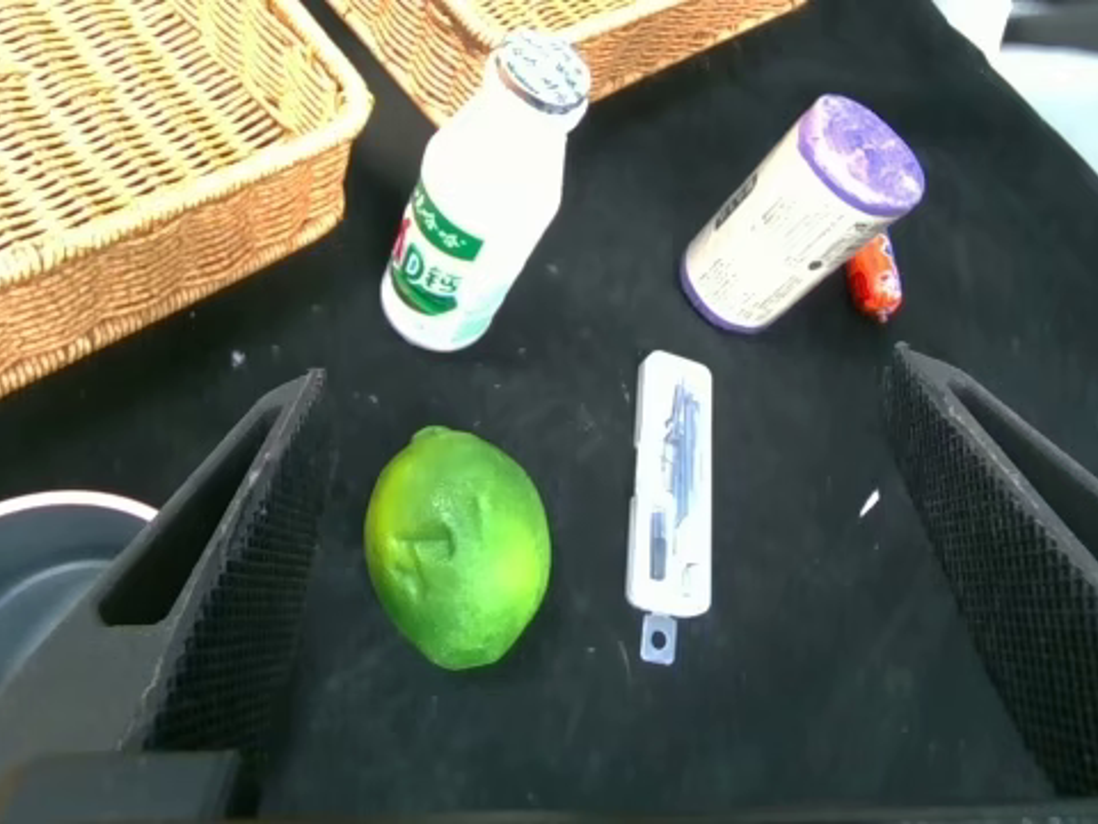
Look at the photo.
### Please work out how wide the green lime is. Answer in a sentence.
I'd put it at 0.071 m.

### What is the longest dimension of the purple-topped roll? Tell me briefly.
Estimated 0.123 m.

### Estimate the purple-topped roll's real width, not how big it looks in the image. Answer in a sentence.
I'd put it at 0.060 m.

### Camera-wise, the purple-topped roll or the green lime, which is closer? Answer in a sentence.
Pretty sure it's the green lime.

### Distance of the white bottle from the lens? Answer in a sentence.
That's 0.252 m.

